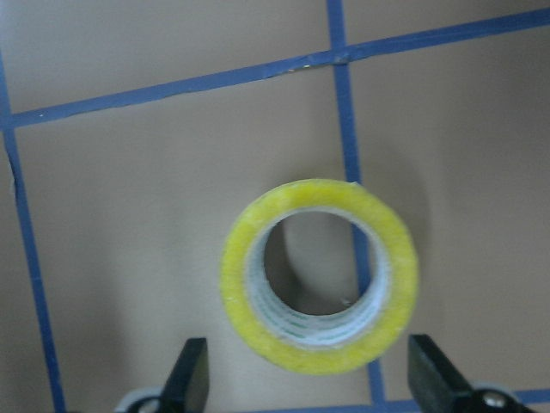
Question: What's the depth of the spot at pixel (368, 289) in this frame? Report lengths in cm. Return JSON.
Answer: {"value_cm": 26.4}

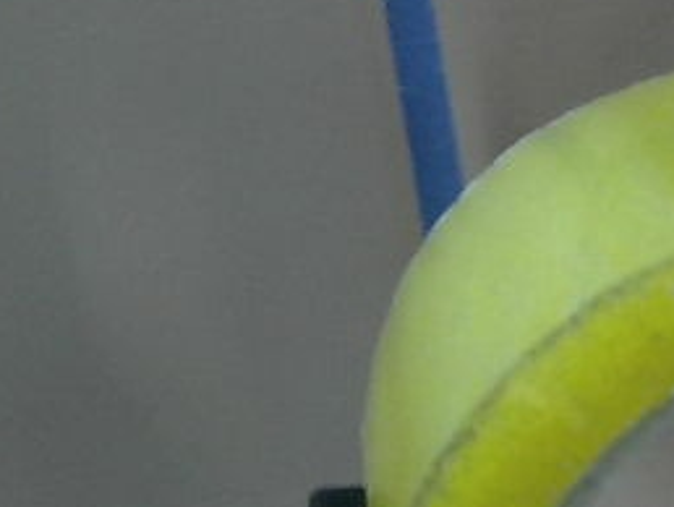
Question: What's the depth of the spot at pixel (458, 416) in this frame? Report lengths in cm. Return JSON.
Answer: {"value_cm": 13.0}

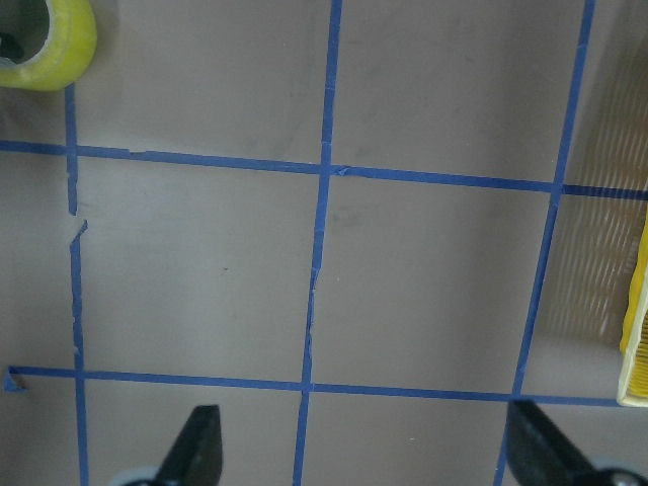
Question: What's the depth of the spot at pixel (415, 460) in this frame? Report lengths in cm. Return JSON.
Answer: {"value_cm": 55.0}

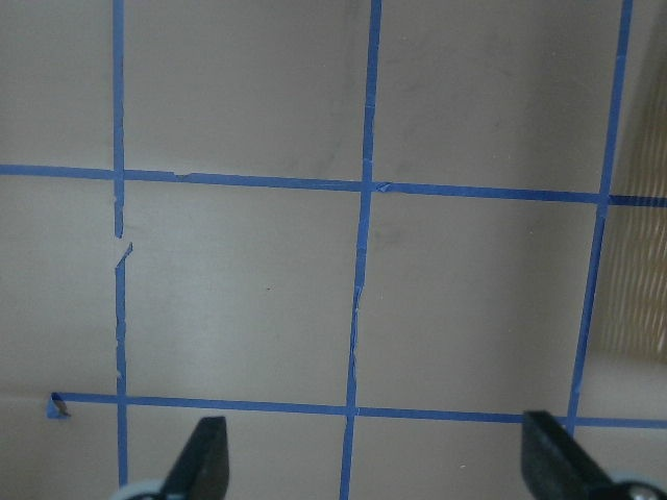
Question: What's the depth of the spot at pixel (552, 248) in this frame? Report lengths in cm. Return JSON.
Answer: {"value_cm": 49.0}

